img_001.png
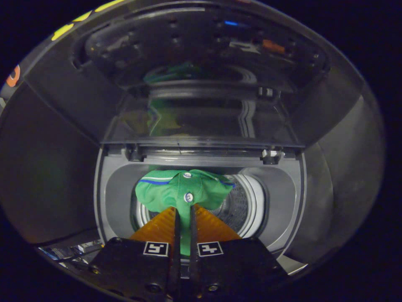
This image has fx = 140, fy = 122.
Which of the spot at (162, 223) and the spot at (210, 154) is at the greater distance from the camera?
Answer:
the spot at (210, 154)
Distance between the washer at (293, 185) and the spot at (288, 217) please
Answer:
6.3 cm
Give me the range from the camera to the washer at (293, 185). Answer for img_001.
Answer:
17.7 cm
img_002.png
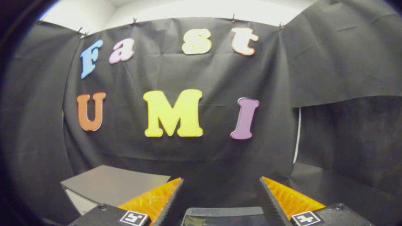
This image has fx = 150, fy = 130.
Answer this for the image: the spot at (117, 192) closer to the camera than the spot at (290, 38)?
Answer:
yes
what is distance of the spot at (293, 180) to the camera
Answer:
75.6 cm
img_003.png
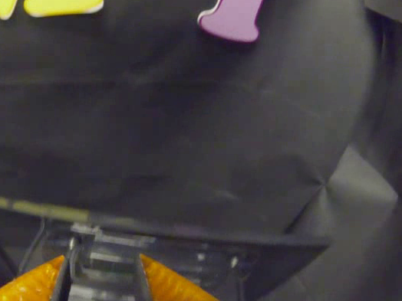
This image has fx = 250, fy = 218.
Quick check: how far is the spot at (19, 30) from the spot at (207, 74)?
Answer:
41.4 cm
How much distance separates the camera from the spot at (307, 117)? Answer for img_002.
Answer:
76.9 cm
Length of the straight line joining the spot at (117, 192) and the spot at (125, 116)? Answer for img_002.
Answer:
65.9 cm
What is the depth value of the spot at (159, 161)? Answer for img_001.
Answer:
18.9 cm
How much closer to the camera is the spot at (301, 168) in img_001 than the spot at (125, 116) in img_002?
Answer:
72.8 cm
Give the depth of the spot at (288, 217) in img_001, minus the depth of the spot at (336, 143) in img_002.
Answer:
-35.5 cm
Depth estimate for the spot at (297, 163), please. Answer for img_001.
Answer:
18.9 cm
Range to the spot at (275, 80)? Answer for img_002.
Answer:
88.6 cm
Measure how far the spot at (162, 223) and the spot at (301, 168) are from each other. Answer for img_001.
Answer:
22.6 cm
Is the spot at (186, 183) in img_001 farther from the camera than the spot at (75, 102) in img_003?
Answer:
no
